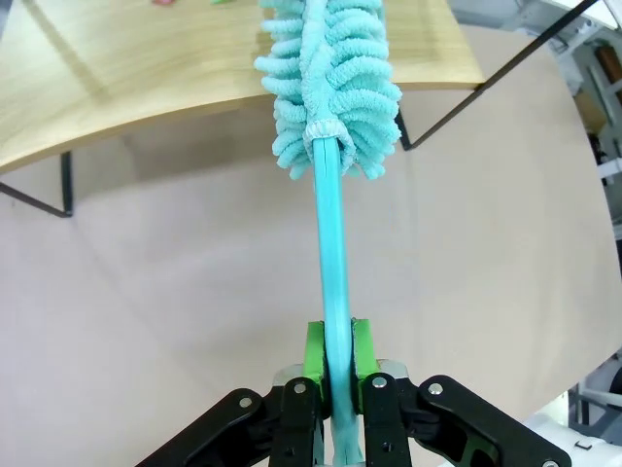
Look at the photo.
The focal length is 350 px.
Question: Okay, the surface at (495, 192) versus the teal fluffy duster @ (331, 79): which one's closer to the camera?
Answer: The teal fluffy duster @ (331, 79).

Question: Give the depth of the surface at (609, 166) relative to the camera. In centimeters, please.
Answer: About 123.1 cm.

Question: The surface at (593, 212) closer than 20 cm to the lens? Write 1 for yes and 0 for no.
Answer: 0

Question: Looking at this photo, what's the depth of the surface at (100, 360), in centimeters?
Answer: About 31.0 cm.

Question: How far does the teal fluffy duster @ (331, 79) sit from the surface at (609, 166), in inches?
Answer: About 71.1 in.

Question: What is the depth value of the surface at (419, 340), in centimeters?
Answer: About 37.9 cm.

